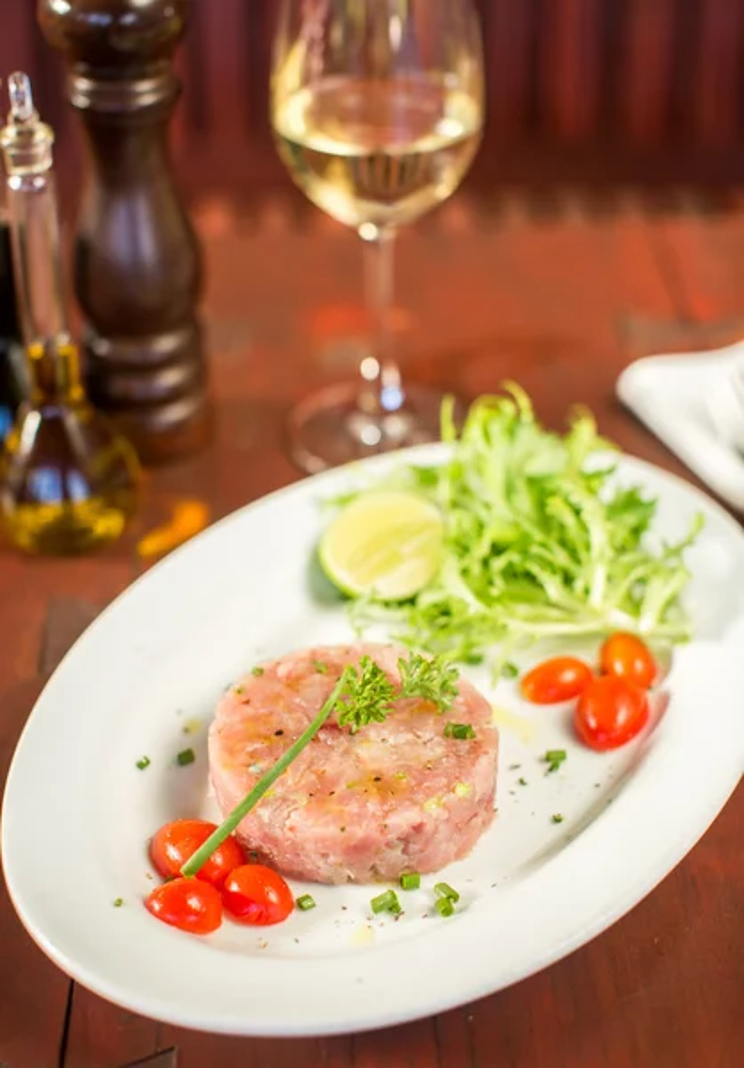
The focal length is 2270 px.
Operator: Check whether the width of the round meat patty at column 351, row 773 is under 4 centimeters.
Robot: No.
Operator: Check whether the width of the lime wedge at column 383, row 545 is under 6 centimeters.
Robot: Yes.
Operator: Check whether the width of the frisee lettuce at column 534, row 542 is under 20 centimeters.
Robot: Yes.
